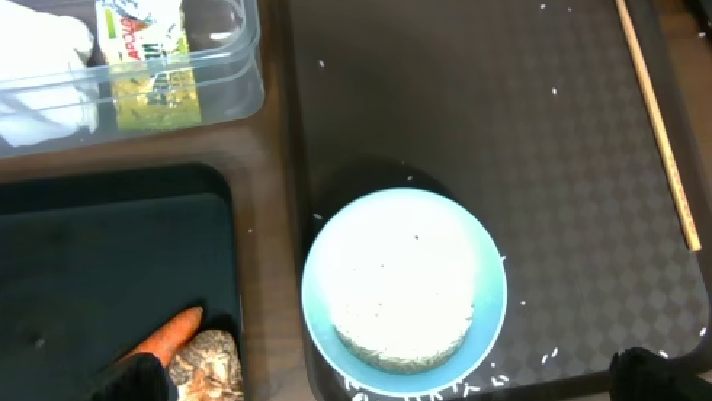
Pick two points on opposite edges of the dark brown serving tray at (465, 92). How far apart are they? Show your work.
Physical size ≈ 30.6 cm
Edges: (294, 194), (696, 155)
Apparent size = sqrt((696 - 294)^2 + (194 - 155)^2) = 404 px
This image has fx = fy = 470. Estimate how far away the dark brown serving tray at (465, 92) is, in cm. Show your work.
Depth = focal length * physical size / apparent size = 470 * 30.6 / 404 = 35.6 cm
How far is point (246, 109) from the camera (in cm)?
33.1
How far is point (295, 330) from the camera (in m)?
0.309
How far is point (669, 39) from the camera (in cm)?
38.7
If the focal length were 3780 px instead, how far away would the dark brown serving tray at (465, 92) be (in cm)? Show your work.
Depth = focal length * physical size / apparent size = 3780 * 30.6 / 404 = 286.3 cm
